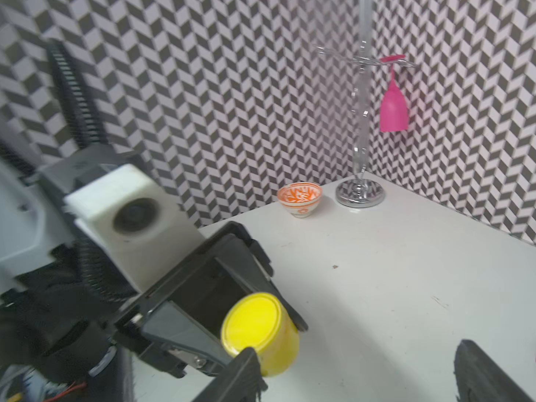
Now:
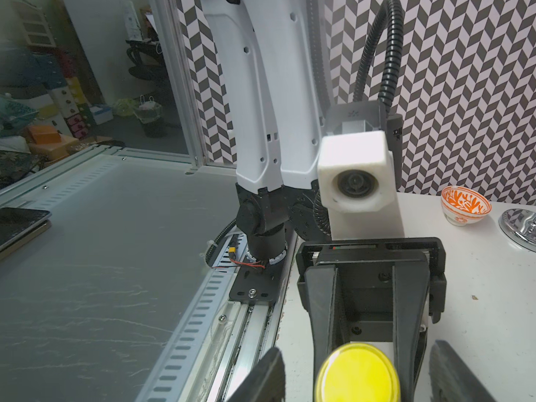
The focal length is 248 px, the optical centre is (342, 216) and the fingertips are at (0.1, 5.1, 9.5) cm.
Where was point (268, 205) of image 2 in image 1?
[33, 308]
